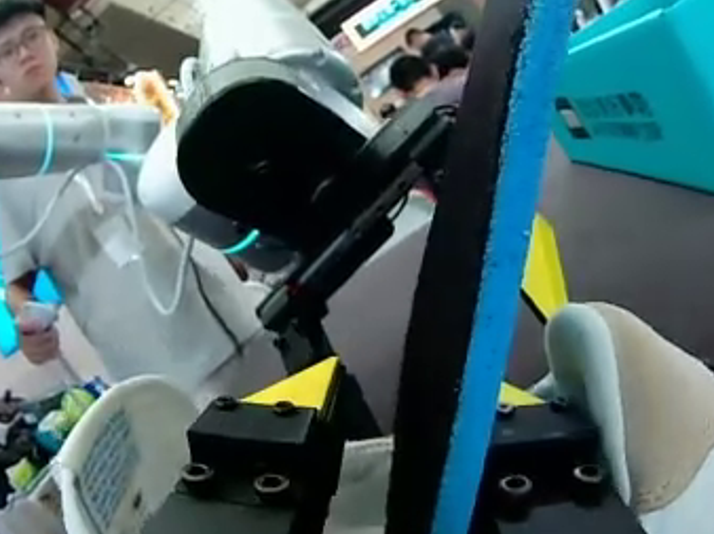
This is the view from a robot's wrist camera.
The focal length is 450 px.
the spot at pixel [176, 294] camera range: 849 mm
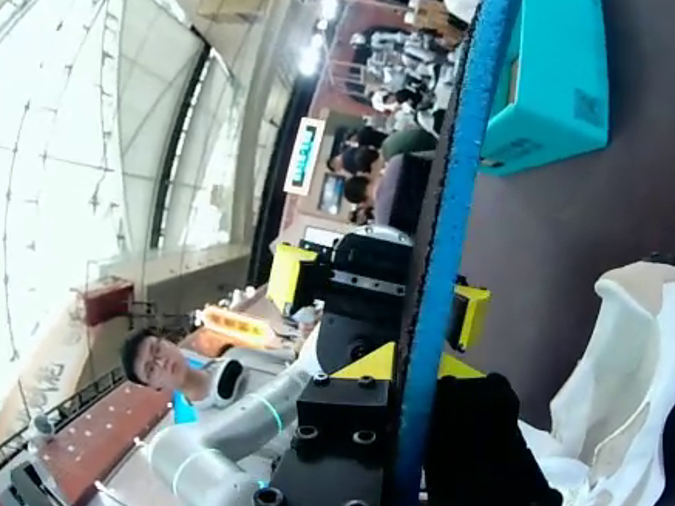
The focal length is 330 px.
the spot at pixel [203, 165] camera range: 6415 mm
